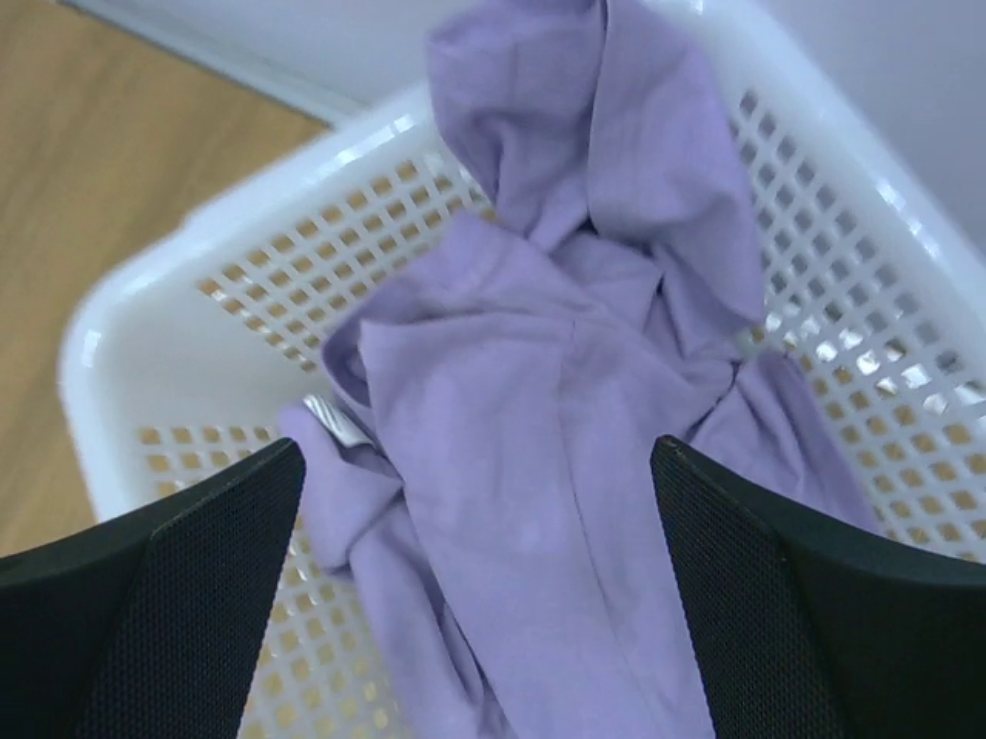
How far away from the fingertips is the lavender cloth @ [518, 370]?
9.4 cm
